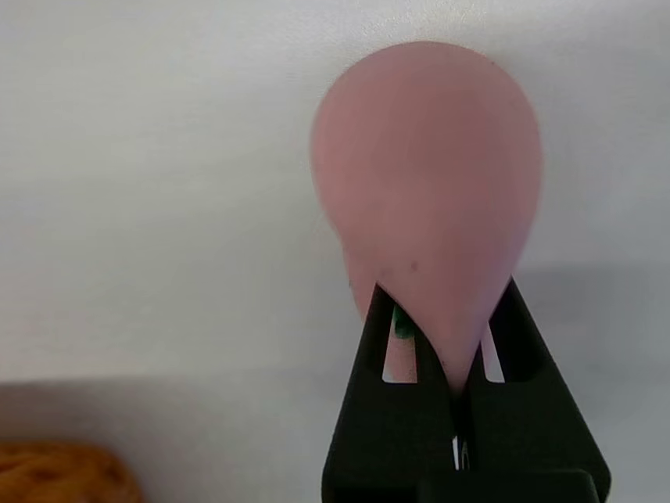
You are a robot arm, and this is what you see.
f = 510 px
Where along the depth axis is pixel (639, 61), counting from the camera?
17.3 centimeters
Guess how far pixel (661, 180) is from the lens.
18.2 centimeters
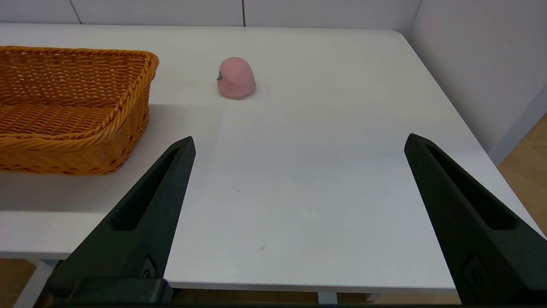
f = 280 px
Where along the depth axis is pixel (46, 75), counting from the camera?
41.5 centimeters
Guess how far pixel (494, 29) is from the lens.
41.5 centimeters
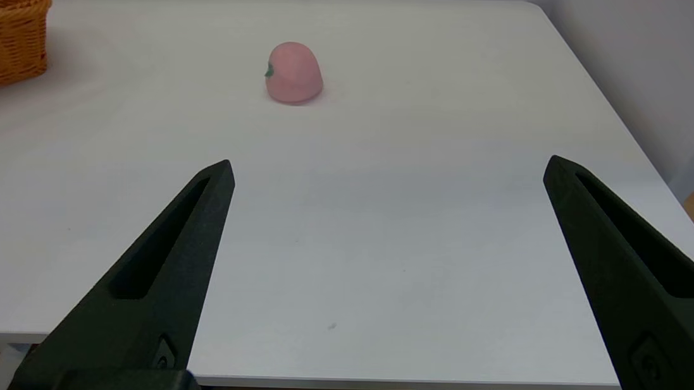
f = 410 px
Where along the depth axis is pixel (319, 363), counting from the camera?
25.8 centimeters
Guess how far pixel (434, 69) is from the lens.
50.5 centimeters
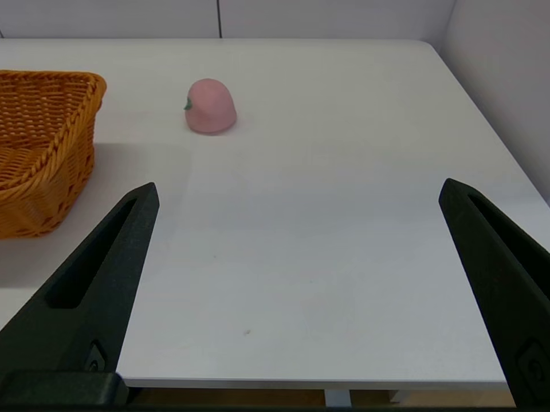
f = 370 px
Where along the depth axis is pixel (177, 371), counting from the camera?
25.2 centimeters
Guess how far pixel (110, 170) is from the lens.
40.2 centimeters
